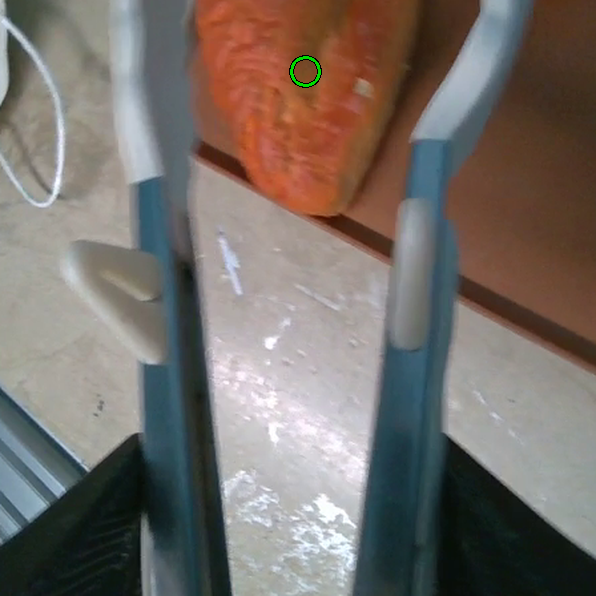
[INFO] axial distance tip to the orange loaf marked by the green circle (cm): 14.5
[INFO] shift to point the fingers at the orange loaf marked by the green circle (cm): right 0.7; up 5.2
